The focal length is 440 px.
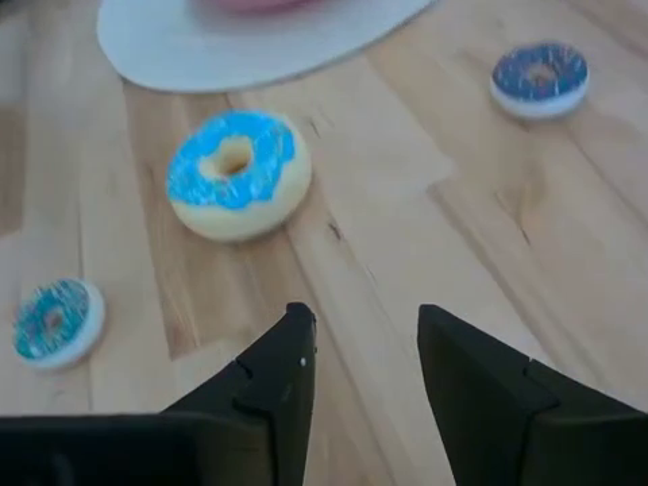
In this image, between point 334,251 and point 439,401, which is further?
point 334,251

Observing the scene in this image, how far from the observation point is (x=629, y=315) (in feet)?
0.575

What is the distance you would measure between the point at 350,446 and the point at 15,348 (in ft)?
0.577

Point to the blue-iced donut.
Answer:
[238, 172]

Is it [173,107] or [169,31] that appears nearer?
[173,107]

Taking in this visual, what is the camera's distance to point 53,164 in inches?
12.90

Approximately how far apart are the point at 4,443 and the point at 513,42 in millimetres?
312

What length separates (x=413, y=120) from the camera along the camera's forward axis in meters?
0.260

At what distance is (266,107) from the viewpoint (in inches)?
11.80

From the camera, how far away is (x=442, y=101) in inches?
10.33

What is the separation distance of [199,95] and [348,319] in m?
0.216

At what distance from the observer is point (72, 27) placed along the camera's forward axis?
43.9 cm

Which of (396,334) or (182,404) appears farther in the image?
(396,334)

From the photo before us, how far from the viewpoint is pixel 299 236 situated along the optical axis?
0.236 meters

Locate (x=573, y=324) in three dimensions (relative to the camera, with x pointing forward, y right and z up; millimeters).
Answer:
(179, 102, -33)

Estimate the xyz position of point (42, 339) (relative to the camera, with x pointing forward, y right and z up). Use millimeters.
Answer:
(221, -143, -49)

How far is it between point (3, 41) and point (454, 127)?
1.597 ft

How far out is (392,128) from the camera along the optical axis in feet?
0.856
